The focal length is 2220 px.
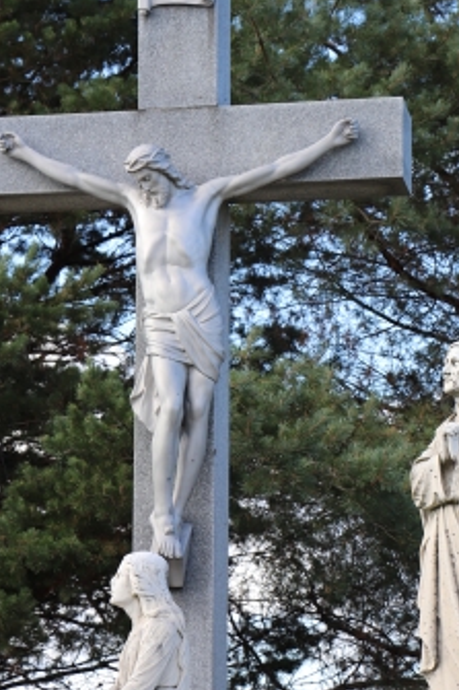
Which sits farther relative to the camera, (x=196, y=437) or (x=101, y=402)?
(x=101, y=402)

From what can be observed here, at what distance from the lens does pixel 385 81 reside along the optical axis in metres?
15.3

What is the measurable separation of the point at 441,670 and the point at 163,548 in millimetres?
1505

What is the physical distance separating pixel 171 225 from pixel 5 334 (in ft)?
16.8

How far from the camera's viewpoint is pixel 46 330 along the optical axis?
1498 centimetres

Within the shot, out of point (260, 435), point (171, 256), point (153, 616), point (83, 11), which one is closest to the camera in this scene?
point (153, 616)

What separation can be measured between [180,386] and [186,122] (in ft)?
4.33

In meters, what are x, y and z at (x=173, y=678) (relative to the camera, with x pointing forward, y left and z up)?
(8.36, 0.21, -1.26)

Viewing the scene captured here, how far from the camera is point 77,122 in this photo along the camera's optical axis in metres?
10.5

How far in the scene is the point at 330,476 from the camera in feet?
46.4

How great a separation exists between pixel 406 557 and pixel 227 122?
575 cm

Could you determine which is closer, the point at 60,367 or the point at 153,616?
the point at 153,616

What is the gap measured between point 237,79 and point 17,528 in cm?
347

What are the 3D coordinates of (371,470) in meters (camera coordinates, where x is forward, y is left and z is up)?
(13.91, -0.89, -0.79)

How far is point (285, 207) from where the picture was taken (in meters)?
16.7

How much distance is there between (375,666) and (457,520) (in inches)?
298

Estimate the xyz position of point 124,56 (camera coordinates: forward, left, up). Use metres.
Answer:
(17.11, 0.81, 2.22)

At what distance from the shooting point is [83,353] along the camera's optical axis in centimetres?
1599

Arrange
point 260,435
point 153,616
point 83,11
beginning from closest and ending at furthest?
point 153,616 < point 260,435 < point 83,11

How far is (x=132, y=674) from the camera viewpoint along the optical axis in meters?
8.31

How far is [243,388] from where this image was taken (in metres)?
14.2

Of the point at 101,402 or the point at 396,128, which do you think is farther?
the point at 101,402

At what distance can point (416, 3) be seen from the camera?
53.8 ft
